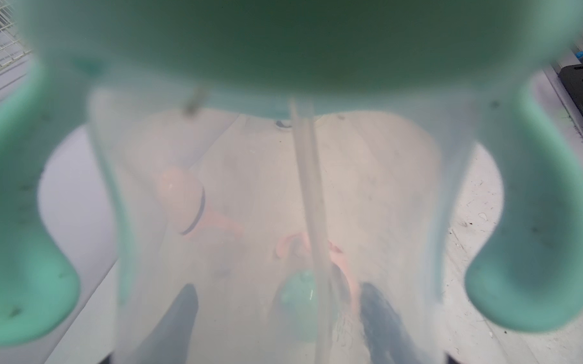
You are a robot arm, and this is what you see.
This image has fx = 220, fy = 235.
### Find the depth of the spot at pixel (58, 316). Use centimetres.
Around 5.4 centimetres.

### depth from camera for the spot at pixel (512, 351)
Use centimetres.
Around 20.4 centimetres.

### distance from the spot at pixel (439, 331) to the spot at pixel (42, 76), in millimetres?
Around 321 millimetres.

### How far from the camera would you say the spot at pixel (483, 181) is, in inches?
Around 11.7 inches.

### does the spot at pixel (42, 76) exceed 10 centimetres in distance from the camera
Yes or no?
No.

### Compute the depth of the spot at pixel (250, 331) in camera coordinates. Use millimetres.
Around 275 millimetres.

